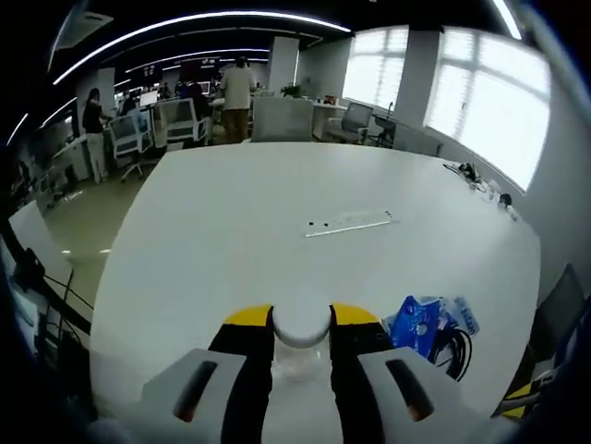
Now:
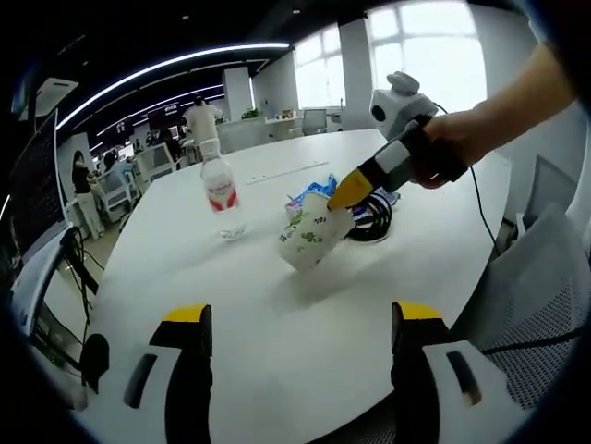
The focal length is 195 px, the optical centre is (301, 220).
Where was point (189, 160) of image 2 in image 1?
[214, 121]
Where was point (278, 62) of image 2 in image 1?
[333, 44]
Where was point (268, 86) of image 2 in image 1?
[315, 64]
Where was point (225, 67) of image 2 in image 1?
[277, 34]
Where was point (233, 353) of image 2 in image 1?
out of view
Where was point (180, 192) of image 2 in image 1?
[195, 203]
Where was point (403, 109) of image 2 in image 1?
out of view
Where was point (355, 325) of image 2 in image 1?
out of view
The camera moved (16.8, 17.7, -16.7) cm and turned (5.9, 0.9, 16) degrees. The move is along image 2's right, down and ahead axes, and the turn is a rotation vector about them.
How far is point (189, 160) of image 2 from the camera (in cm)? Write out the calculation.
In image 1: (214, 121)
Lens distortion: too large to triangulate
Depth by eye ≈ 258.4 cm
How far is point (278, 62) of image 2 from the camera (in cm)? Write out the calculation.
In image 1: (333, 44)
Lens distortion: too large to triangulate
Depth by eye ≈ 400.0 cm
